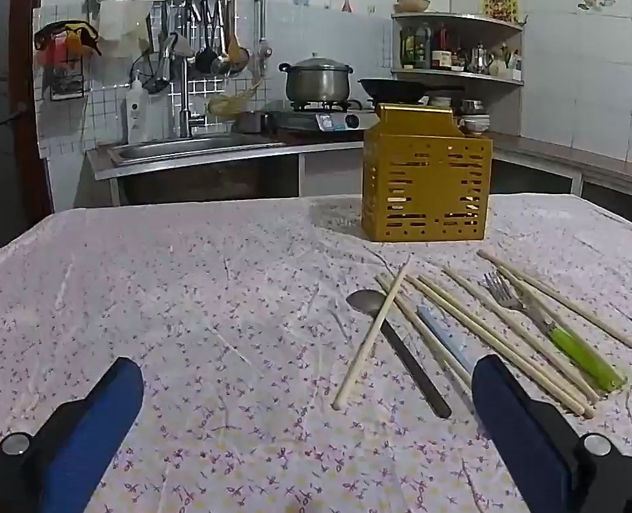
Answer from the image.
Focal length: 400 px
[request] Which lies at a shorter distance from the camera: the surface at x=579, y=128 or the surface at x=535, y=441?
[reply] surface at x=535, y=441
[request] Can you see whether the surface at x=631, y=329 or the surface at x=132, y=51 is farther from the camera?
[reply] surface at x=132, y=51
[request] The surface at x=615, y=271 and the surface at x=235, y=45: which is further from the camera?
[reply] surface at x=235, y=45
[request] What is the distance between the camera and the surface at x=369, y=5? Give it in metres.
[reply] 1.797
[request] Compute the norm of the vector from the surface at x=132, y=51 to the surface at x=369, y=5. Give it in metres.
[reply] 1.266
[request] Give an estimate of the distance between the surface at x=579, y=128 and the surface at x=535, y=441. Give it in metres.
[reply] 2.187
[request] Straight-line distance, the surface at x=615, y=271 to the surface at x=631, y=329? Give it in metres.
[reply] 0.143
